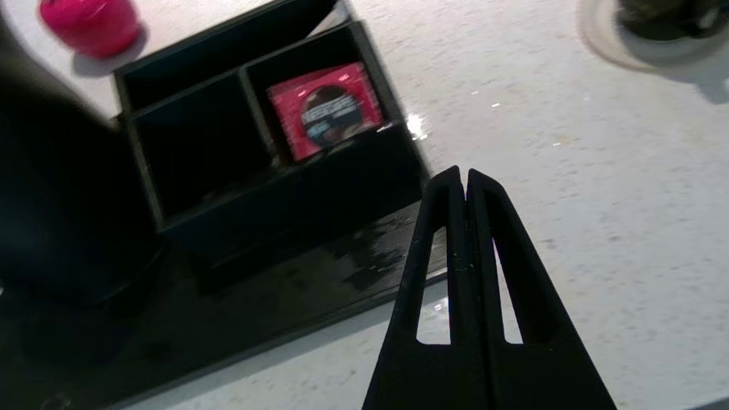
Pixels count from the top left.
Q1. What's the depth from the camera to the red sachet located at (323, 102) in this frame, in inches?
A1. approximately 13.8 in

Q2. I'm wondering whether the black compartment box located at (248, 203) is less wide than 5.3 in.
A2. no

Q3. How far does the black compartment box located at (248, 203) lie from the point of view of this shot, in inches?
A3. approximately 12.5 in

